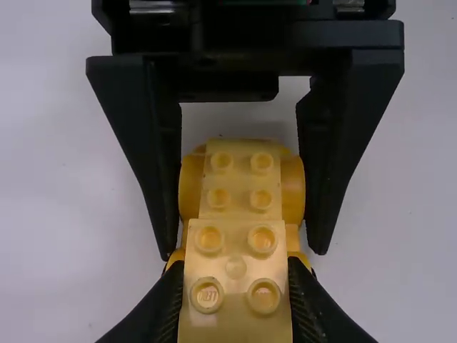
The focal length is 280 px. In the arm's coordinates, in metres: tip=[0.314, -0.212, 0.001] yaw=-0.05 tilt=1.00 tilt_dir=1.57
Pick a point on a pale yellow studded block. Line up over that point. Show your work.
Pale yellow studded block: at (235, 268)
Spot straight below the gripper: (236, 275)
Error right in the image ≈ 0.001 m
Error up in the image ≈ -0.001 m
Image right, in the arm's axes = (cos(yaw), sin(yaw)) = (cos(-0.05), sin(-0.05)) = (0.999, -0.050)
Image up, in the arm's axes = (-sin(yaw), cos(yaw)) = (0.050, 0.999)
Move = error right × image right + error up × image up = 0.001 × (0.999, -0.050) + (-0.001) × (0.050, 0.999) = (0.001, -0.001) m
Target = tip + move = (0.314, -0.212) + (0.001, -0.001) = (0.315, -0.213) m
Distance to move = √(0.001² + (-0.001)²) = 0.001 m
Lined up already (within 0.02 m)? 0.001 < 0.02, so yes
